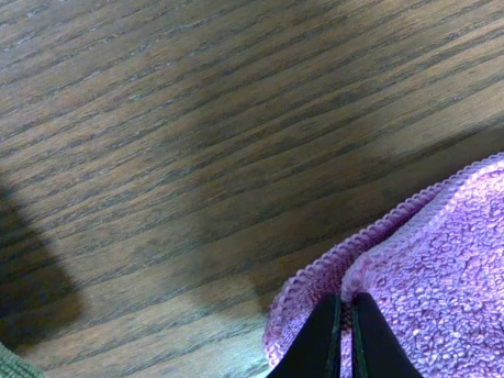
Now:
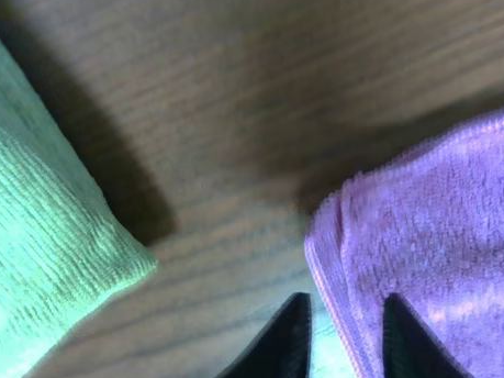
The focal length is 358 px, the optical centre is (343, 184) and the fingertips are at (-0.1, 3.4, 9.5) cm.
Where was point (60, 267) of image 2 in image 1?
out of view
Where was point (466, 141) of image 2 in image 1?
[486, 176]
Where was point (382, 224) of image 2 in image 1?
[376, 293]
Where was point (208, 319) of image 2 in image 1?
out of view
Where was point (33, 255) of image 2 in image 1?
out of view
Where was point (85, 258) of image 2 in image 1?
out of view
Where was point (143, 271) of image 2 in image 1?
out of view
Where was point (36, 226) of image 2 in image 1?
out of view
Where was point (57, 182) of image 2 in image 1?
out of view
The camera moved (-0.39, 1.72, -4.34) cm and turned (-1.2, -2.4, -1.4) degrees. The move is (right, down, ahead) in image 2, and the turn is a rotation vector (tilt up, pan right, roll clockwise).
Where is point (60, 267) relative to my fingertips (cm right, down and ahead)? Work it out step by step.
In image 1: out of view, so can't triangulate
Estimated depth ~ 12.3 cm
Right of the camera = (x - centre x) * depth / focal length = (60 - 343) * 12.3 / 358 = -9.7 cm
Down from the camera = (y - centre y) * depth / focal length = (267 - 184) * 12.3 / 358 = 2.9 cm
Offset = (right, down, depth) - fingertips = (-9.7, 2.9, 12.3) - (-0.1, 3.4, 9.5) = (-9.6, -0.5, 2.8) cm
If I closed now, would that point be between the fingertips? no
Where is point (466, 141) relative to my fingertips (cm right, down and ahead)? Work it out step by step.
In image 1: (486, 176)
Lens distortion: small
Corrected for the turn = (486, 176) rotated by (1.2, 2.4, 1.4) degrees = (504, 172)
Disparity in x = 504 - 466 = 38 px
Pixels from centre = 504 - 343 = 161 px
Depth = (focal length * move right - pixels from centre * move ahead) / disparity = (358 * (-0.39) - 161 * (-4.34)) / 38 = (-139.62 - (-698.74)) / 38 = 559.12 / 38 = 14.7 cm
Right of the camera = (x - centre x) * depth / focal length = (466 - 343) * 14.7 / 358 = 5.1 cm
Down from the camera = (y - centre y) * depth / focal length = (141 - 184) * 14.7 / 358 = -1.8 cm
Offset = (right, down, depth) - fingertips = (5.1, -1.8, 14.7) - (-0.1, 3.4, 9.5) = (5.2, -5.2, 5.2) cm
If I closed now, would that point be between the fingertips? no
